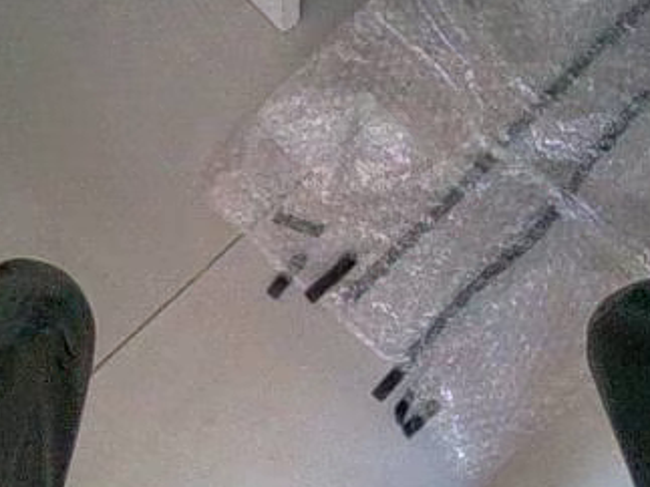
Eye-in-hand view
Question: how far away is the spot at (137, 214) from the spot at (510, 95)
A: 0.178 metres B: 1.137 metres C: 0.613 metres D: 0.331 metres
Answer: D

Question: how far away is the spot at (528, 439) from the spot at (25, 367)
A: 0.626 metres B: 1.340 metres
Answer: A

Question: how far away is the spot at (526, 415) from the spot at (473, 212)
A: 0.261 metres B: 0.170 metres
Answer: B

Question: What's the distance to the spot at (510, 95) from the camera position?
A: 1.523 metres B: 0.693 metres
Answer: B

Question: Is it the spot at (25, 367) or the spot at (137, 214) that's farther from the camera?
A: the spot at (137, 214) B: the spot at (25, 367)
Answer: A

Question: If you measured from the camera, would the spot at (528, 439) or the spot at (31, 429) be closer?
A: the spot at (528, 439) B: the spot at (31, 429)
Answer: B

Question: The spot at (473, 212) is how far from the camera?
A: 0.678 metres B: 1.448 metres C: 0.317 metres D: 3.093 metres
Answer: A

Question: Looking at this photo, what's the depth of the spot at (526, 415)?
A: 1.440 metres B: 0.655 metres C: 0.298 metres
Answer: B

